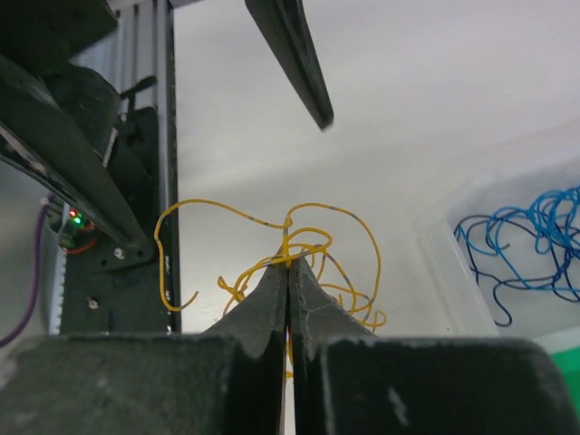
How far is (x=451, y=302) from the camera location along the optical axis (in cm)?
28.6

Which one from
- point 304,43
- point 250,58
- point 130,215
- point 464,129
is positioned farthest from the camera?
point 250,58

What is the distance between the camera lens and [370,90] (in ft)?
1.367

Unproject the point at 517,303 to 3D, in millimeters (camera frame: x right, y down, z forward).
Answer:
(173, 65, 295)

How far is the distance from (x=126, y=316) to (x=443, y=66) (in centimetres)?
40.5

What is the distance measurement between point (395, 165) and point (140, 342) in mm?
364

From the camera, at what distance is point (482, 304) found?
267 millimetres

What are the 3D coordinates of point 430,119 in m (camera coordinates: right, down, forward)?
(0.140, -0.097, 0.386)

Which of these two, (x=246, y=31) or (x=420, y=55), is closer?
(x=420, y=55)

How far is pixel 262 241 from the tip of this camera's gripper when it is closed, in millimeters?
224

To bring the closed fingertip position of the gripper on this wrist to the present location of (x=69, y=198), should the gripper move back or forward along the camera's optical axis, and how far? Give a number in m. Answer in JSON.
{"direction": "back", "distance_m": 0.023}

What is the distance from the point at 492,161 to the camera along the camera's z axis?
0.354 meters

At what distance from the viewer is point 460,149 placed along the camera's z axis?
0.365 m

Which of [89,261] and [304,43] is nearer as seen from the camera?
[304,43]

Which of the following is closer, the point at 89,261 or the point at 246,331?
the point at 246,331

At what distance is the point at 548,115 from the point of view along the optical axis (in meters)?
0.360

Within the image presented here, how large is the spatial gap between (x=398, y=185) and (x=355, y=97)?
0.378 feet

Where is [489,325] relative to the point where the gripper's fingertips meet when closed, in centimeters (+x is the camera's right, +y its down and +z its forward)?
(13.5, 5.5, 11.1)

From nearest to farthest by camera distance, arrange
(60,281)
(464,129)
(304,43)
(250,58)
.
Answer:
(304,43), (464,129), (60,281), (250,58)

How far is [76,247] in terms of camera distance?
0.401 m

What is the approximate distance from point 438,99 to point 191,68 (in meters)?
0.298

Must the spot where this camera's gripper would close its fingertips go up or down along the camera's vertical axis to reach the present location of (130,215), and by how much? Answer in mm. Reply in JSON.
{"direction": "up", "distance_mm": 18}

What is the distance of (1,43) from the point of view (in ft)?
0.438

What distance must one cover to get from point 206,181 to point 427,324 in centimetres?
25.6

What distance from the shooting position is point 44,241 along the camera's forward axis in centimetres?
42.7

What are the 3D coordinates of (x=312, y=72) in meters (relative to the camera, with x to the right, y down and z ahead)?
(0.007, -0.049, 0.131)

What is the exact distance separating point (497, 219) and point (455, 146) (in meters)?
0.095
